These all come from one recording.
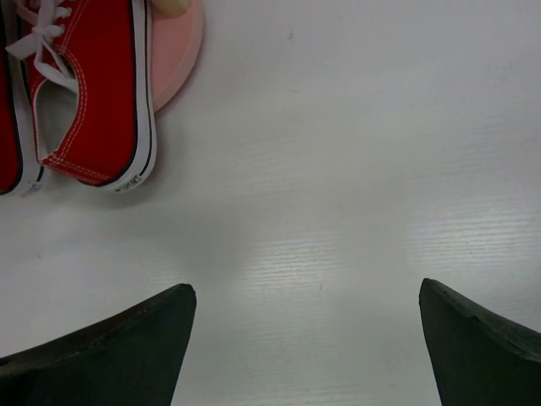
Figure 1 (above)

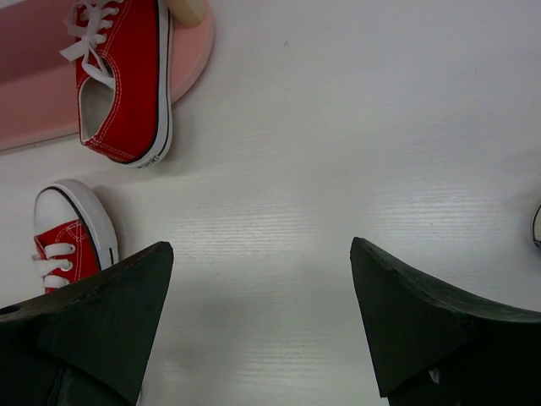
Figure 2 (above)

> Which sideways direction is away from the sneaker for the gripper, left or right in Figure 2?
right
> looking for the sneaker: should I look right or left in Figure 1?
left
